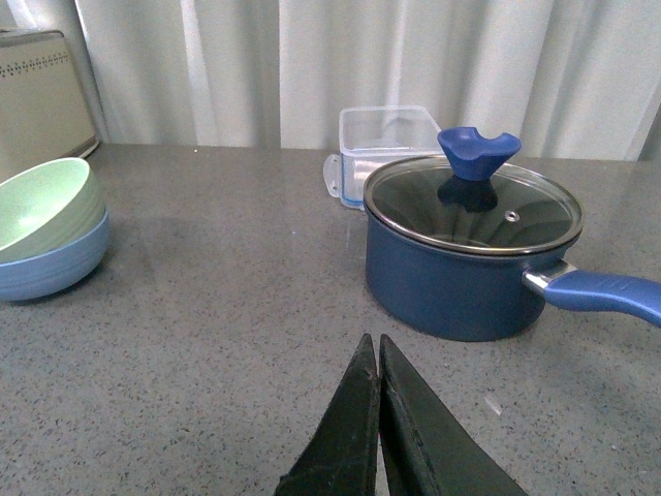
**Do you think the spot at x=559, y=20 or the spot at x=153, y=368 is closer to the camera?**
spot at x=153, y=368

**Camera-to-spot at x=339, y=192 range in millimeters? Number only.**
530

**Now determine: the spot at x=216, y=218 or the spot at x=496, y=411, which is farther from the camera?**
spot at x=216, y=218

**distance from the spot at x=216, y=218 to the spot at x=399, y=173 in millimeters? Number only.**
233

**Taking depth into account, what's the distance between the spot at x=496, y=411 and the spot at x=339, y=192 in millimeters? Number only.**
335

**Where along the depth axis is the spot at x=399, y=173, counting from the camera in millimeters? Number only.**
369

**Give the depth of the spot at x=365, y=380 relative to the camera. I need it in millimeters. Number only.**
81

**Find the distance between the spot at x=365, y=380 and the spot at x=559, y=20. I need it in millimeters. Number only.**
689

